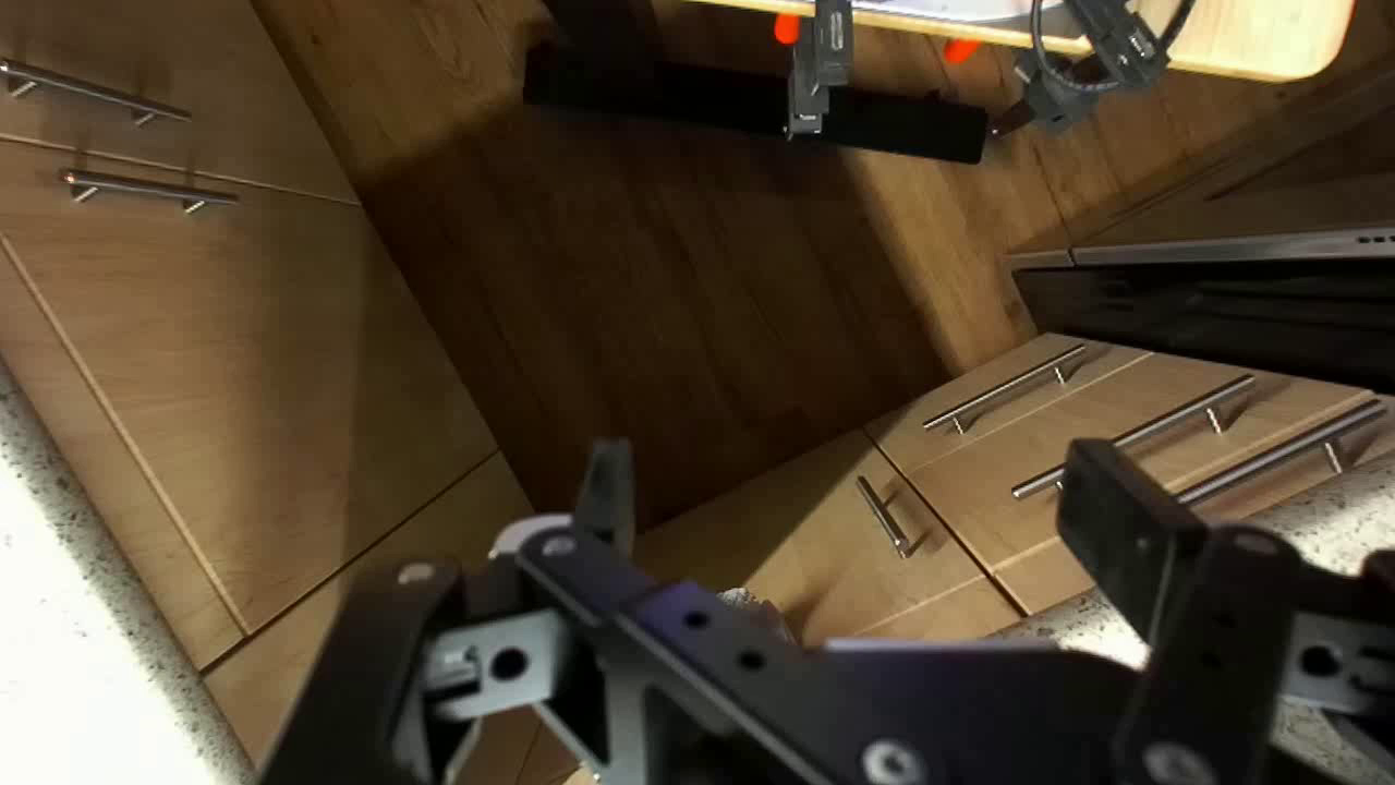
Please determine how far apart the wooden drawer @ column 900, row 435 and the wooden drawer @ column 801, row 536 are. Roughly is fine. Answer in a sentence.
Taking depth into account, the wooden drawer @ column 900, row 435 and the wooden drawer @ column 801, row 536 are 25 cm apart.

